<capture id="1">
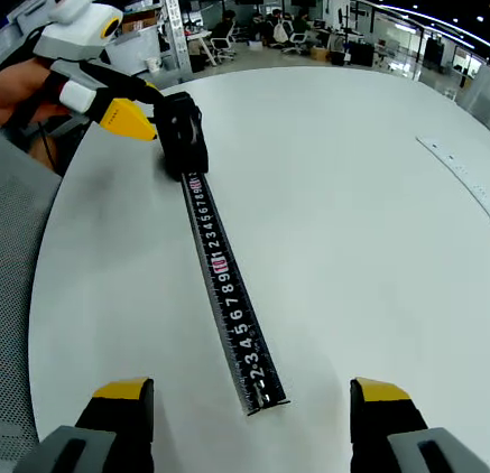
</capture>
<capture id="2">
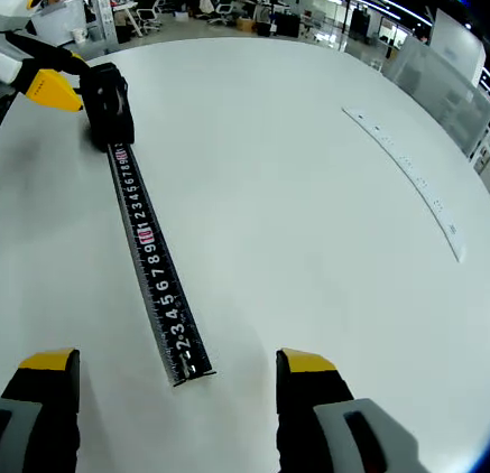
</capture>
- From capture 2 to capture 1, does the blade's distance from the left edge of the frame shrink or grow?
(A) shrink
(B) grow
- B
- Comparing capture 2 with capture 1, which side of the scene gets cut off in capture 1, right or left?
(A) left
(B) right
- B
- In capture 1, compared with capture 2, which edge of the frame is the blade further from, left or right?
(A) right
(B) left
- B
